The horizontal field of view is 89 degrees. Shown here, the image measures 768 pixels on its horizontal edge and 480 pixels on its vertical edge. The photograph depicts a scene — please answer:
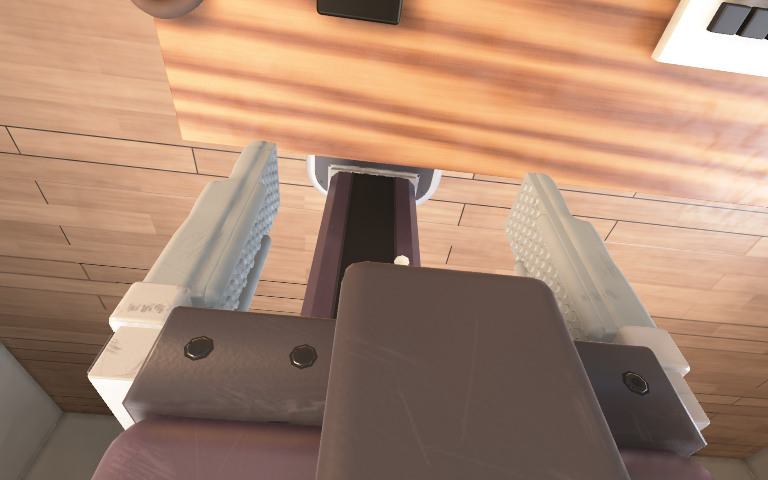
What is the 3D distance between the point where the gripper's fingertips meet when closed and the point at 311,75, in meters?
0.378

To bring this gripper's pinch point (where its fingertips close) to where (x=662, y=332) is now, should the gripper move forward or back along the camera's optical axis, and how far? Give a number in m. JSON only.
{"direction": "back", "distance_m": 0.063}

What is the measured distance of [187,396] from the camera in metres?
0.060

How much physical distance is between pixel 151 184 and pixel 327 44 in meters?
1.309

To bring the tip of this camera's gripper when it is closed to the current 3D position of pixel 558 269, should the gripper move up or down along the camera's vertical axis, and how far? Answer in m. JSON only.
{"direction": "down", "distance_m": 0.030}

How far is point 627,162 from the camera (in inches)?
21.48

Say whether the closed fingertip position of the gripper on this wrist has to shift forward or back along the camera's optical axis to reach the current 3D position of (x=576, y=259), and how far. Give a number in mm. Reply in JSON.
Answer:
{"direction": "back", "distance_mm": 43}

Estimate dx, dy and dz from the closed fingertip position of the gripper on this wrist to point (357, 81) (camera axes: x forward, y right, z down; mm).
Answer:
(323, -38, -174)

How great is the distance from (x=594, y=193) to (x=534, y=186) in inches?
60.08

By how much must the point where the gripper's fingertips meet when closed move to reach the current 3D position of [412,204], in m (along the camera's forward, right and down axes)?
(0.897, 0.071, -0.075)

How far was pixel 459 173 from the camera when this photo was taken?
1.423 metres

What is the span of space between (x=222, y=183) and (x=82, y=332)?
2.591 metres

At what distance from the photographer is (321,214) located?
61.28 inches

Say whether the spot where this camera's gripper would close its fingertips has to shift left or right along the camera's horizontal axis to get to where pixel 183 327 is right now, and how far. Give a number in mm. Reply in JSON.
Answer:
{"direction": "left", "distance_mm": 42}

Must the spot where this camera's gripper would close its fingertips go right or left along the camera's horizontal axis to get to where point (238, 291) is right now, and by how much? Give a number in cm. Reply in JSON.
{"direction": "left", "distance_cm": 4.9}

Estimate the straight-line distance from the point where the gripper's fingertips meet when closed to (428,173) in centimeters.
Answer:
100.8

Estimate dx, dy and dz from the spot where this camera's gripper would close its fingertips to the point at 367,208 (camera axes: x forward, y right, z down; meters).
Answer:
(0.843, -0.048, -0.060)

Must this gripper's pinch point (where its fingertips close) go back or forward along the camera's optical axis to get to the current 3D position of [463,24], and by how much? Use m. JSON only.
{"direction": "forward", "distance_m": 0.280}

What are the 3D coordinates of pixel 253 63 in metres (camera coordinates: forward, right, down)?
(0.468, -0.156, -0.212)

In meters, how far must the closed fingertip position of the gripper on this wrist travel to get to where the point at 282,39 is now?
0.381
